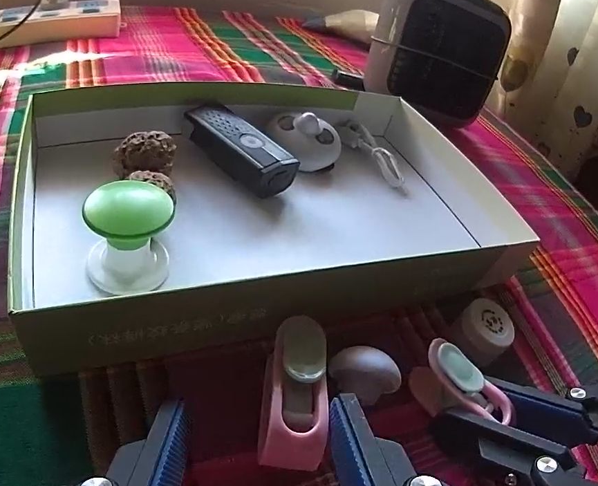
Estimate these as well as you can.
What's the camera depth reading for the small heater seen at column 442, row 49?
Its depth is about 12.6 inches.
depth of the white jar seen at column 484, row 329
Estimated at 6.7 inches.
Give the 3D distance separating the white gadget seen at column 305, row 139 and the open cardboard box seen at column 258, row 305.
Best guess: 5.1 inches.
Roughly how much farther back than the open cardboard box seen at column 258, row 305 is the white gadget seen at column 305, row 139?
4.0 inches behind.
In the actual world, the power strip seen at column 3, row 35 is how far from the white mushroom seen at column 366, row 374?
Roughly 16.1 inches in a straight line.
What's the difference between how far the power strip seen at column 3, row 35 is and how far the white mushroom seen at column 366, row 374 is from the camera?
6.2 inches farther.
